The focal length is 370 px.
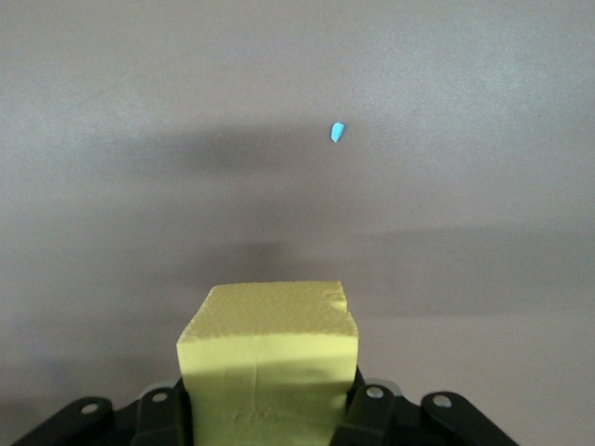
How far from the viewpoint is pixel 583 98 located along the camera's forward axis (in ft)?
0.711

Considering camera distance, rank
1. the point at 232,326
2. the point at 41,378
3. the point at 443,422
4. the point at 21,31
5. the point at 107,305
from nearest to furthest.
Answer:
the point at 443,422 → the point at 232,326 → the point at 21,31 → the point at 107,305 → the point at 41,378

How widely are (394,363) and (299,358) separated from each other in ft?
0.635

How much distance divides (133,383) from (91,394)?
1.78 inches

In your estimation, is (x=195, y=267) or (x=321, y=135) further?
(x=195, y=267)

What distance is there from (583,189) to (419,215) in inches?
4.06

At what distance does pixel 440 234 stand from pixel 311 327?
6.43 inches

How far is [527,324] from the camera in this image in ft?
0.849

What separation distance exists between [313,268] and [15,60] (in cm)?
25.4

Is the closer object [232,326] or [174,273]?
[232,326]

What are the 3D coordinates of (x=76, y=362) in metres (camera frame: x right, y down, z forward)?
(-0.194, 0.123, 0.318)

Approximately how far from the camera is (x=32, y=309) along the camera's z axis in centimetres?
30.8

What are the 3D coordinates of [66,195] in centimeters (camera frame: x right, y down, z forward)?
(-17.5, -2.1, 27.6)

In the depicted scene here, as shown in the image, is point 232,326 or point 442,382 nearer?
point 232,326

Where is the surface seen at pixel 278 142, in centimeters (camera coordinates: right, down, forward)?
(-1.3, -5.4, 24.6)

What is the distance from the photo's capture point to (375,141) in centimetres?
23.9

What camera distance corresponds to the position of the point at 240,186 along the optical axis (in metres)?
0.257

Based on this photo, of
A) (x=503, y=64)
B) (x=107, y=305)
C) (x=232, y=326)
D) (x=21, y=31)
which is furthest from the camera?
(x=107, y=305)

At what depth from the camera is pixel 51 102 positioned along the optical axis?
258 millimetres

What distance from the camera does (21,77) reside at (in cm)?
25.5

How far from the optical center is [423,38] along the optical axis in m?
0.219

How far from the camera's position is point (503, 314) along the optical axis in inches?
10.20

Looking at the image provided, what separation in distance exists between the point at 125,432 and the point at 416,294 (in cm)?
21.0
